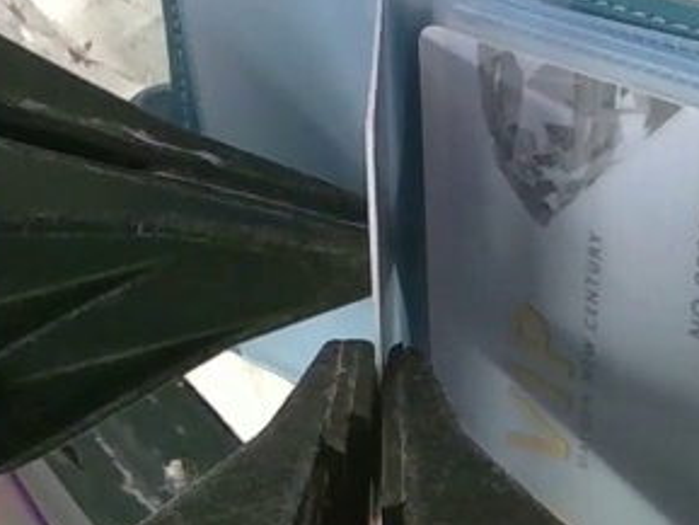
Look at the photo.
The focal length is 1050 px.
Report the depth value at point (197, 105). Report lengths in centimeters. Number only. 20.4
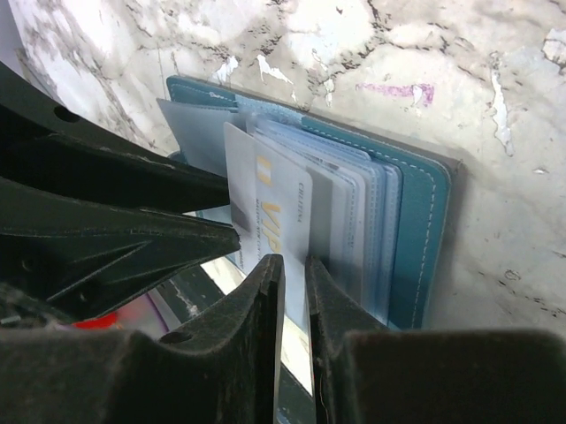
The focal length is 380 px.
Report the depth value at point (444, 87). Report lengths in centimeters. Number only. 9.4
